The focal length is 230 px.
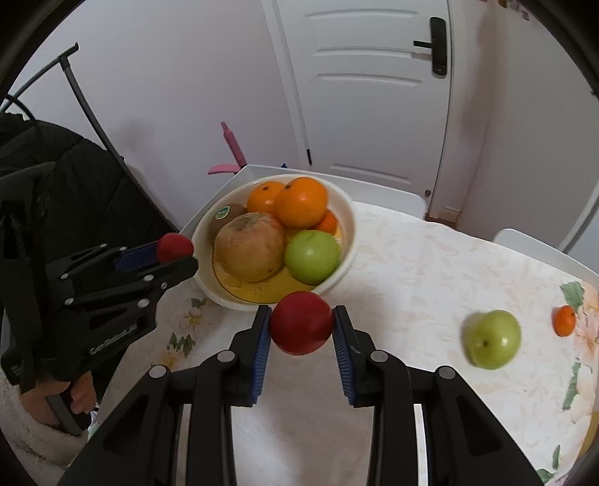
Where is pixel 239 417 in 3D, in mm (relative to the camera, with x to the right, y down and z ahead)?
(-54, 147, 165)

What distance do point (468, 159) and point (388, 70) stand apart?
1.818 feet

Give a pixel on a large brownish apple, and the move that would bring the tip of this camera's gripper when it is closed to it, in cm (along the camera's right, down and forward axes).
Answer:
(250, 246), offset (-4.4, -4.4, 6.7)

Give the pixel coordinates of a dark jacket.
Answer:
(56, 180)

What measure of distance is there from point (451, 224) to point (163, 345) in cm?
141.9

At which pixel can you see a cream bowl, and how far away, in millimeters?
(346, 224), 252 millimeters

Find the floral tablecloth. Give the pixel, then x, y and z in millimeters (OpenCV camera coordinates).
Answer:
(412, 269), at (119, 16, 224)

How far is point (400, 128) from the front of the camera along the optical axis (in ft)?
2.928

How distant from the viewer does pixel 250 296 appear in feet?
0.767

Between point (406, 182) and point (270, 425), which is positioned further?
point (406, 182)

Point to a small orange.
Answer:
(564, 320)

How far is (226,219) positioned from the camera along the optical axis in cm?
25.9

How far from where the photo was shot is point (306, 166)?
136.9 centimetres

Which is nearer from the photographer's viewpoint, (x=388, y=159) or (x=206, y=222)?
(x=206, y=222)

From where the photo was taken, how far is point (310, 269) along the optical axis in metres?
0.200

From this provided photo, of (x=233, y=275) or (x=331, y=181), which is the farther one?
(x=331, y=181)

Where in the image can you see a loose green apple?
(492,338)

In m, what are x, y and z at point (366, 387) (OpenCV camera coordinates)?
(0.022, 0.045, 0.066)

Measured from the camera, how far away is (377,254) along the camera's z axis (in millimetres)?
244

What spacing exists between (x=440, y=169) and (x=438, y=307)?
1059mm

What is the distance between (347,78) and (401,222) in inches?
37.19

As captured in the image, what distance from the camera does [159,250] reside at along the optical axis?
0.168m

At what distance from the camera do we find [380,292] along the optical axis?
0.217 m
